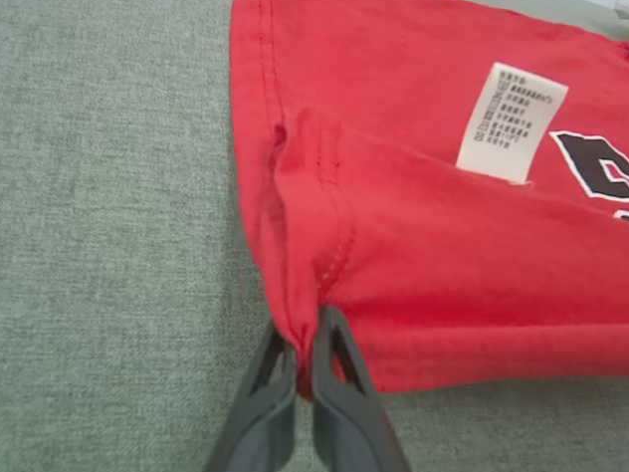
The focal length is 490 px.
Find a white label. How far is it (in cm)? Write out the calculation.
Pixel: (521, 97)
Edges: (489, 174), (531, 74)
Span in pixels = √((531 − 489)² + (174 − 74)²) = 108 px
Real span ≈ 3.3 cm
Distance from the camera = focal length × real span ÷ span in pixels = 490 × 3.3 ÷ 108 = 15.0 cm
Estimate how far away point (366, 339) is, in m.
0.120
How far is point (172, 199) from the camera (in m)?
0.144
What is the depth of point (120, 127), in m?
0.154
